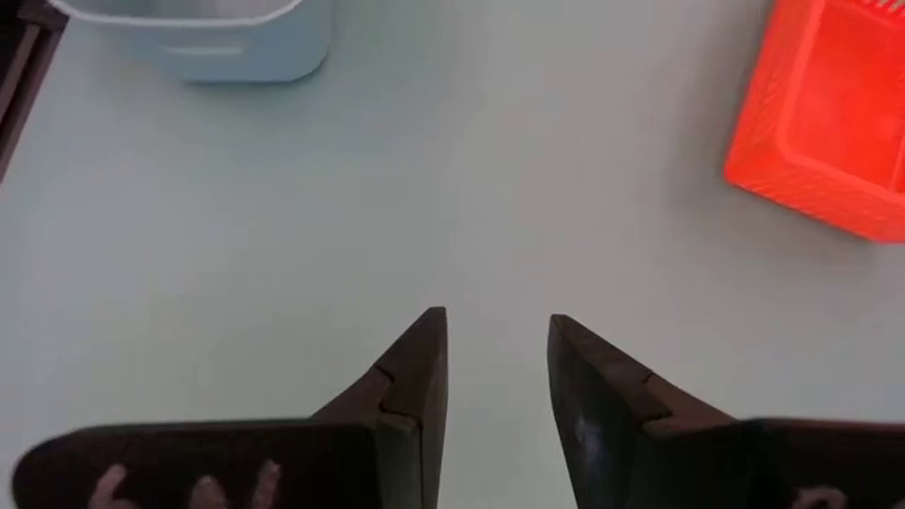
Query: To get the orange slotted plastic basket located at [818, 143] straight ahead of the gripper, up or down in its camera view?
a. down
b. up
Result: b
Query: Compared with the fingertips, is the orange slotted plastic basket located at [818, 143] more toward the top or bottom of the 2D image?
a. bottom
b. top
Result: b
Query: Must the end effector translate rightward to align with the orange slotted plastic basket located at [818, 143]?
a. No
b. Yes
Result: b
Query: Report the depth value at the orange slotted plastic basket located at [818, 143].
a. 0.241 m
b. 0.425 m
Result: a
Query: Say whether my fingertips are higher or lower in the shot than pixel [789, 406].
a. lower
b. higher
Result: b
